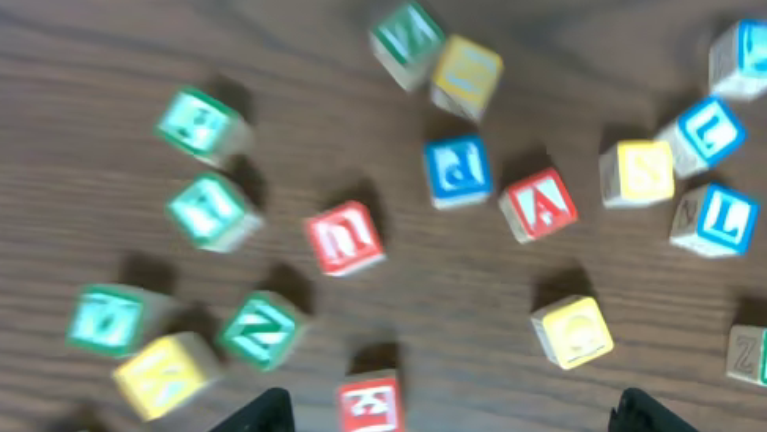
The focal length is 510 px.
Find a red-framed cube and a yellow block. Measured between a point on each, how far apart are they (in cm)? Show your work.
Red-framed cube: at (342, 234), depth ≈ 26.2 cm
Yellow block: at (574, 324), depth ≈ 26.5 cm
Difference across the image ≈ 12.8 cm
Depth difference = 26.5 - 26.2 = 0.3 cm
Straight-line distance = sqrt(difference across the image^2 + depth difference^2) = sqrt(12.8^2 + 0.3^2) = 12.8 cm
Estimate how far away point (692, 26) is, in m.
0.32
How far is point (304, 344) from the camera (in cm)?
28.4
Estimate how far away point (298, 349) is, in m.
0.28
